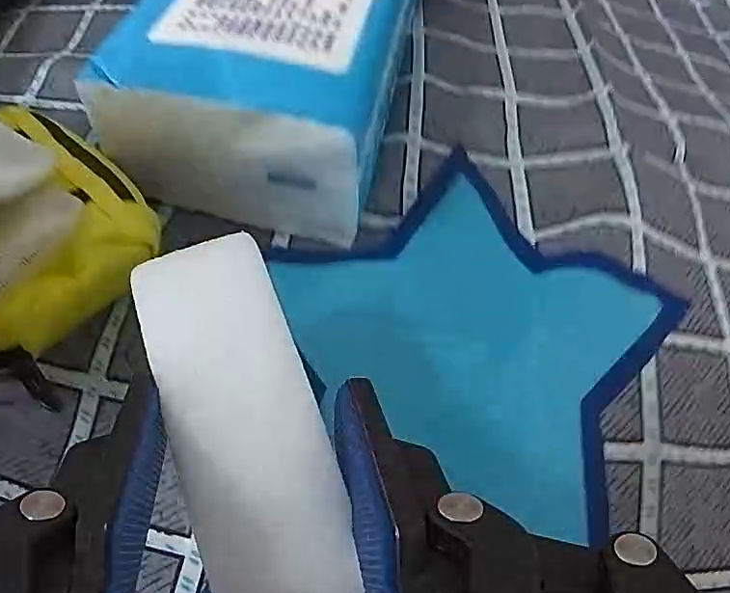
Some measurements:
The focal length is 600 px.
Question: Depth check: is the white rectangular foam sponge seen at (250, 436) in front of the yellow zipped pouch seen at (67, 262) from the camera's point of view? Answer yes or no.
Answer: yes

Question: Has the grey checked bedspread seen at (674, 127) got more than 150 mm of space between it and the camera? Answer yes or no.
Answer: yes

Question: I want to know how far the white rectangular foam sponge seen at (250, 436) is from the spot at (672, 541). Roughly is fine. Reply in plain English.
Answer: roughly 132 mm

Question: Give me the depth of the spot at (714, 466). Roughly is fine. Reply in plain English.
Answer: That's 162 mm.

